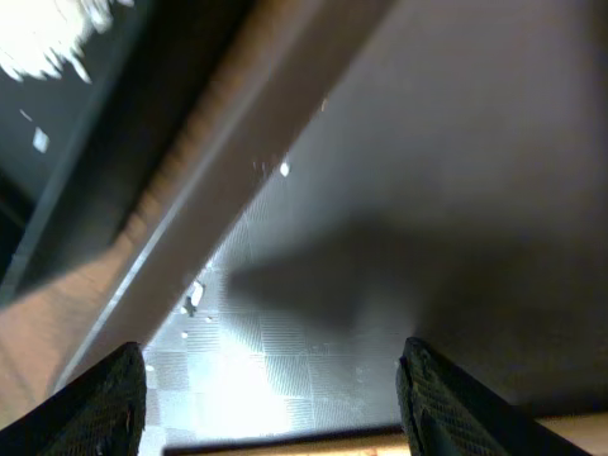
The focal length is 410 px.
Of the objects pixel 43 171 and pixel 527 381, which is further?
pixel 43 171

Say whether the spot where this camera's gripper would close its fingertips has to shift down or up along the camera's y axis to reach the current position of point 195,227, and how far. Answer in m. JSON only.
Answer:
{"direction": "up", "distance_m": 0.035}

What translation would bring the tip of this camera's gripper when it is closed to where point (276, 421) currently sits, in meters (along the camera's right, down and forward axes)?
(0.001, 0.021, 0.024)

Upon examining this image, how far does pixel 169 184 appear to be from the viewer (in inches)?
4.59

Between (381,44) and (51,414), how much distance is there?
0.10m

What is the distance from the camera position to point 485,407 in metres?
0.07

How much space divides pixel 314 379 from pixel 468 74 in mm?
86

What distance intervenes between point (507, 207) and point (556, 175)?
0.46 inches

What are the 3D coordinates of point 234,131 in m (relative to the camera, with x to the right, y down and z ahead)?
(-0.018, -0.025, 0.104)

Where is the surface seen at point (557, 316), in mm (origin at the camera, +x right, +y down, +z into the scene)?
(57, 20, 98)

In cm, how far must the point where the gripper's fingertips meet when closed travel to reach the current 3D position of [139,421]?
2.9

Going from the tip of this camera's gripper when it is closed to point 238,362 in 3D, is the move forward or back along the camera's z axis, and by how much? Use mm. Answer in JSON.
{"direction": "forward", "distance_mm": 25}

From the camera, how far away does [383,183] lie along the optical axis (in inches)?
4.10

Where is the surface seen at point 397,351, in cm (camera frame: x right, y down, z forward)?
(2.4, 3.2, 10.8)

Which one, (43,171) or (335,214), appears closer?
(335,214)

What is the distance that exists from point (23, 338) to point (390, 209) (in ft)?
0.46

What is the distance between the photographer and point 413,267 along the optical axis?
4.12 inches

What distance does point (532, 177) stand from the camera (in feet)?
0.32

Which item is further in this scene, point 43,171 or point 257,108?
point 43,171

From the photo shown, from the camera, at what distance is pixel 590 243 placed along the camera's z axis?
95 millimetres

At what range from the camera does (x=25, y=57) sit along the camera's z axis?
12.4 centimetres

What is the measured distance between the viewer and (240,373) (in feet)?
0.39

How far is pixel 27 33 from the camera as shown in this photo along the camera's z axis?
4.81 inches

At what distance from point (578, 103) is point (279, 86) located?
2.58 inches

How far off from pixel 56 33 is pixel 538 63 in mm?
133
